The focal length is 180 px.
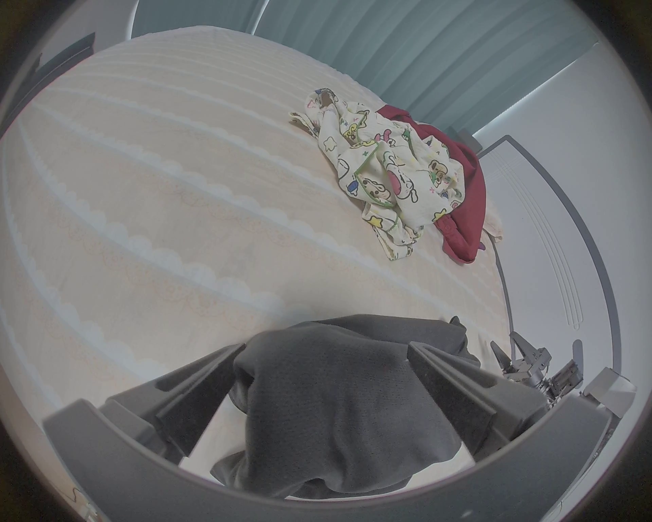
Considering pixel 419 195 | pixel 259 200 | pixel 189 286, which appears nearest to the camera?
pixel 189 286

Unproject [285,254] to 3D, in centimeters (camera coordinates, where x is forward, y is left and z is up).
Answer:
(15.2, 3.5, 0.6)

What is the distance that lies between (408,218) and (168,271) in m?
0.248

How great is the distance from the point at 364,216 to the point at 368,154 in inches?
3.02

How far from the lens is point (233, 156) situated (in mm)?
161

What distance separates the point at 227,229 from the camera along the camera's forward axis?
13.5 cm

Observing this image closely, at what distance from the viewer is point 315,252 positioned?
168 mm

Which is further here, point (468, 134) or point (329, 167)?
point (468, 134)

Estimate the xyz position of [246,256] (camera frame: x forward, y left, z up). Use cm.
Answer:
(13.5, 6.4, 0.4)

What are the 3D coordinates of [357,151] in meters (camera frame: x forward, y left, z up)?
(0.197, -0.040, 0.137)

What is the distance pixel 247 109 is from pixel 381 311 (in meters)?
0.333

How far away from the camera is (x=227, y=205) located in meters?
0.141

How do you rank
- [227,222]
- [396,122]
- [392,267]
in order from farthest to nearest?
[396,122], [392,267], [227,222]

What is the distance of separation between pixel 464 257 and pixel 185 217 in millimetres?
481

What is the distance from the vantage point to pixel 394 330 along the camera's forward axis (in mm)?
141

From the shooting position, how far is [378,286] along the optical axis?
7.57 inches

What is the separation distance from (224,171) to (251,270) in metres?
0.107

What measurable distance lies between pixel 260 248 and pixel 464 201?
0.390m

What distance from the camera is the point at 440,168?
232mm

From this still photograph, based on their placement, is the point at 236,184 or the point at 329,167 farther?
the point at 329,167

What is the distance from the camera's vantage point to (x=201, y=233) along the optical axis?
0.403 ft

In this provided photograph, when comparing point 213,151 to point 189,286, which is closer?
point 189,286

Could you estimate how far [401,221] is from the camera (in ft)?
0.682
